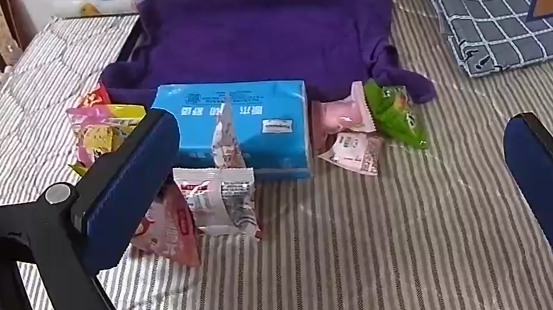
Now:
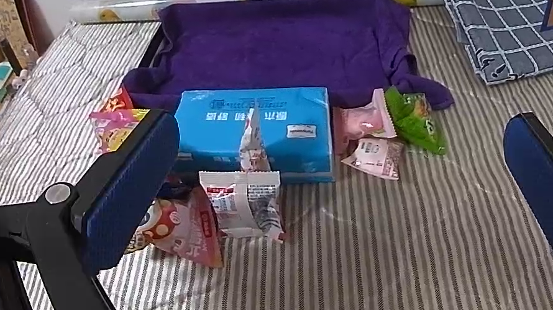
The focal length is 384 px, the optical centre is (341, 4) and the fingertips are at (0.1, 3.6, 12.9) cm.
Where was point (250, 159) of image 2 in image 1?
[223, 155]
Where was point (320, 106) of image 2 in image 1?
[297, 100]
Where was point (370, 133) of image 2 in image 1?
[349, 127]
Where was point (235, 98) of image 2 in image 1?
[211, 92]
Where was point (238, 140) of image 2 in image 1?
[211, 136]
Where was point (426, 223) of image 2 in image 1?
[407, 220]
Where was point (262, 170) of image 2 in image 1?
[236, 166]
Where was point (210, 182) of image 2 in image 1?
[185, 179]
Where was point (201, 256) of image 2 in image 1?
[177, 255]
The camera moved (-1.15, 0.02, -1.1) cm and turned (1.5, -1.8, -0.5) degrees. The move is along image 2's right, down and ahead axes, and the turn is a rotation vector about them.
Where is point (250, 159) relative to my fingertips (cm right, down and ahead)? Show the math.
Same point in image 1: (223, 155)
Lens distortion: too large to triangulate
Estimated depth ~ 27.8 cm
Right of the camera ~ -7.2 cm
Down from the camera ~ 12.2 cm
Offset = (right, down, depth) - fingertips = (-7.2, 12.2, 27.8) - (0.1, 3.6, 12.9) = (-7.3, 8.6, 14.9) cm
Would closing now pinch that exact spot? no
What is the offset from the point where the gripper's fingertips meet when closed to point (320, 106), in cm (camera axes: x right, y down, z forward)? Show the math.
Same point in image 1: (297, 100)
Lens distortion: too large to triangulate
Estimated depth ~ 35.6 cm
Right of the camera ~ -1.9 cm
Down from the camera ~ 9.8 cm
Offset = (right, down, depth) - fingertips = (-1.9, 9.8, 35.6) - (0.1, 3.6, 12.9) = (-2.0, 6.2, 22.7) cm
Would closing now pinch that exact spot? no
